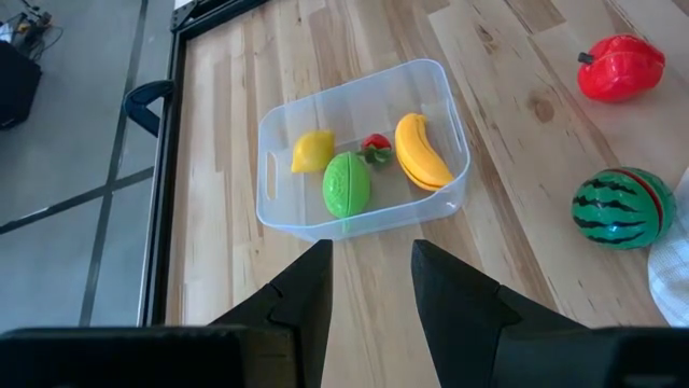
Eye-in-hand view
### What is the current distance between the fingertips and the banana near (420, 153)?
24 centimeters

